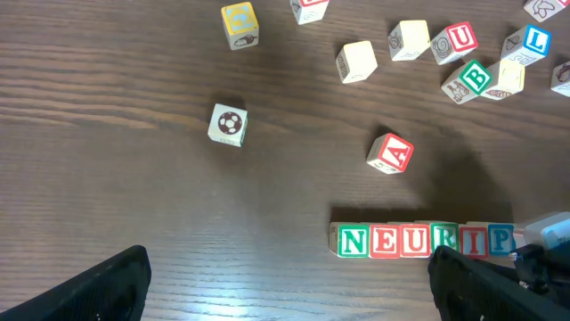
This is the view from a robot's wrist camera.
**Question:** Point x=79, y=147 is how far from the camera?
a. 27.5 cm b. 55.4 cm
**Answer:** a.

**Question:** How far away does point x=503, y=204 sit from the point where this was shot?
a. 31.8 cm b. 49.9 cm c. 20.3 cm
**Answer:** a.

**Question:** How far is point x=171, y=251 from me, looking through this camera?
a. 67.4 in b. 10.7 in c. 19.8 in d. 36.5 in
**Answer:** b.

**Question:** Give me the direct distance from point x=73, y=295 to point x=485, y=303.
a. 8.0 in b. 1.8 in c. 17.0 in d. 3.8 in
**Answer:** d.

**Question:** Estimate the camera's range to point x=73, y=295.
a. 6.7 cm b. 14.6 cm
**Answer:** a.

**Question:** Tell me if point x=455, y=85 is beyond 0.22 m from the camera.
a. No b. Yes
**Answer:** b.

